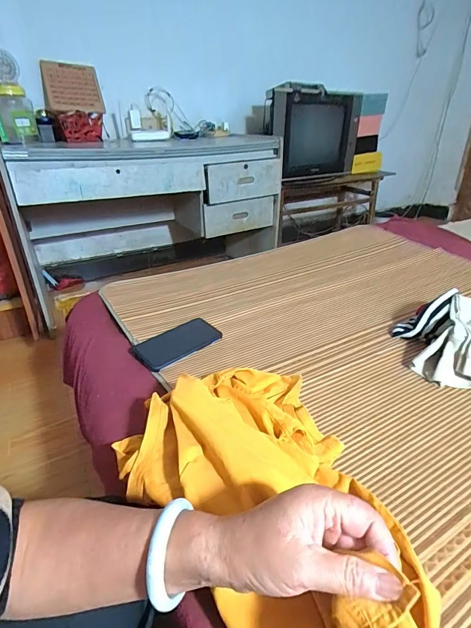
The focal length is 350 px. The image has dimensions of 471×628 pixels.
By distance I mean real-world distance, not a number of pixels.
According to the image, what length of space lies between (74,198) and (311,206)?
141.9 centimetres

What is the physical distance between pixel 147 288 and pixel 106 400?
1.213 feet

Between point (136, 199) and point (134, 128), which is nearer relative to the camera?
point (136, 199)

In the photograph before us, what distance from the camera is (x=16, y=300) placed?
1.440m

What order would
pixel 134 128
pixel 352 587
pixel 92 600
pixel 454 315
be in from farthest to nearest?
pixel 134 128
pixel 454 315
pixel 92 600
pixel 352 587

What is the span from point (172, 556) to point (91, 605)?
0.096 metres

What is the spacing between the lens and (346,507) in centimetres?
25.1

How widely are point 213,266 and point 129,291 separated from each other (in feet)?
0.849

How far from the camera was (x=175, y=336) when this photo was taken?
658mm

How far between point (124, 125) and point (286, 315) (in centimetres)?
131.9

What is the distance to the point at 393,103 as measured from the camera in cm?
217.1

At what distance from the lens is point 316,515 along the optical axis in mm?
248

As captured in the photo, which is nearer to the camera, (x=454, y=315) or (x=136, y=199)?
(x=454, y=315)

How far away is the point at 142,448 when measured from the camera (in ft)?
1.386

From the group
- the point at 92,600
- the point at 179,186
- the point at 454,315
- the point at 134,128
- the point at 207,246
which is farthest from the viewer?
the point at 207,246

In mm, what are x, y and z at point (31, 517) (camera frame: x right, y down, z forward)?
(-181, 180, 308)

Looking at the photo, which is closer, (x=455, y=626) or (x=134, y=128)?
(x=455, y=626)

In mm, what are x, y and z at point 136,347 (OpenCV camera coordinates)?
(-178, 60, 627)

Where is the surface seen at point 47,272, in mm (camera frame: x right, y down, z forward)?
(-1062, -237, 1971)

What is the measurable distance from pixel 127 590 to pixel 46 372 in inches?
47.63

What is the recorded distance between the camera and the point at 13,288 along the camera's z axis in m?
1.438

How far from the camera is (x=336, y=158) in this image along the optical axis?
2005 mm

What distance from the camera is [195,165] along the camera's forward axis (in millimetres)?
1443
